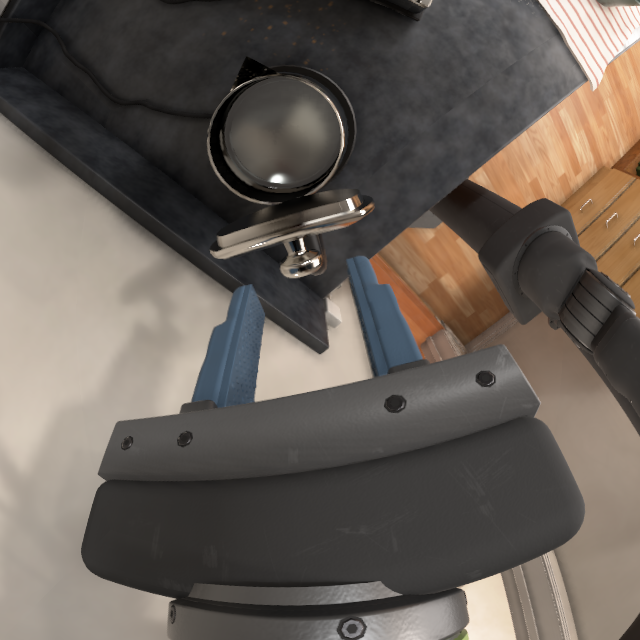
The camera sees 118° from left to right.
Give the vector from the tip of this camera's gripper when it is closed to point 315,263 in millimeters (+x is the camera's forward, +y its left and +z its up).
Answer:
(6, -6, 13)

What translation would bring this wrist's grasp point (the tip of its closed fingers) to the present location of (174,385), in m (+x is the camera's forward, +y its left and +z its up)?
(0.046, 0.094, -0.062)

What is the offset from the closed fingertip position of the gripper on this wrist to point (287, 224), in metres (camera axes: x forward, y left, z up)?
(-0.012, 0.007, 0.029)

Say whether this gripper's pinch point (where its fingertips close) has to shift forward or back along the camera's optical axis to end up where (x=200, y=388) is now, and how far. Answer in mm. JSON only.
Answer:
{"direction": "back", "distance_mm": 55}

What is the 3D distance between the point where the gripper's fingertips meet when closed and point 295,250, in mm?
22

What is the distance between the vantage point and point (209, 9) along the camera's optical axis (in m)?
0.208

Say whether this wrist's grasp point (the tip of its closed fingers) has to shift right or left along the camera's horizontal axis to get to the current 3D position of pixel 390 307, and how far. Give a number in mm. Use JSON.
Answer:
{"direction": "right", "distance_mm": 33}

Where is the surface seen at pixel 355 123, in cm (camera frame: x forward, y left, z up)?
(29.4, -3.9, 21.7)

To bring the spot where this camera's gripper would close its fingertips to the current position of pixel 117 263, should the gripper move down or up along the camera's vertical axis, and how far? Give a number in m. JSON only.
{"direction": "up", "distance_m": 0.031}

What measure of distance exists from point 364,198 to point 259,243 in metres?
0.064

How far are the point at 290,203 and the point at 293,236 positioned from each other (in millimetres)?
51

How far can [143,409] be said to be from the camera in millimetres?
168

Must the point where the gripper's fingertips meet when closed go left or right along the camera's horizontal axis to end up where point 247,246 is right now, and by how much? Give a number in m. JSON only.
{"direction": "left", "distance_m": 0.026}

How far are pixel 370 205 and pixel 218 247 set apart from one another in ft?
0.260

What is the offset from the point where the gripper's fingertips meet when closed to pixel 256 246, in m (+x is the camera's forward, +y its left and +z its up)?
(-0.011, 0.022, 0.019)

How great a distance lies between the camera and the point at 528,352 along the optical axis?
1.456 metres

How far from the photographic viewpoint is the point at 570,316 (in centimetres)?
38.7

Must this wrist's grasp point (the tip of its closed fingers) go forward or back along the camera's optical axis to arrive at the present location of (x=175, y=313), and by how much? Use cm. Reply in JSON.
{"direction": "forward", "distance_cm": 8.8}

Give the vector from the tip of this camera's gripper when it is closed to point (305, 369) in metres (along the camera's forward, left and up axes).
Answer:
(0.189, 0.008, -0.071)

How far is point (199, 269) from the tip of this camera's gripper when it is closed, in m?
0.195
